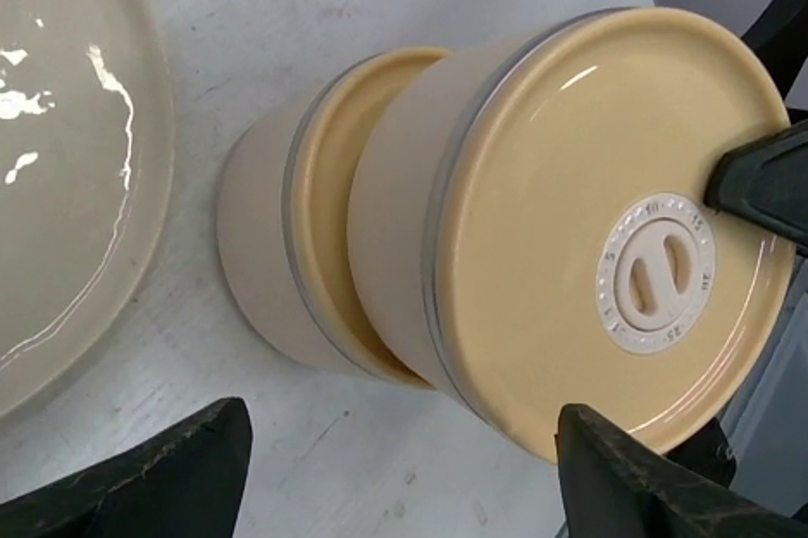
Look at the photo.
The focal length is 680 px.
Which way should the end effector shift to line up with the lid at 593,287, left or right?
right
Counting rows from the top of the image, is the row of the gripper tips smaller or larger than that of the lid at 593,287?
larger
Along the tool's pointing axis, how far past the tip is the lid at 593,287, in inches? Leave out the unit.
1.4
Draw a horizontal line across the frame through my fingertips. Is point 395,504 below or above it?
below
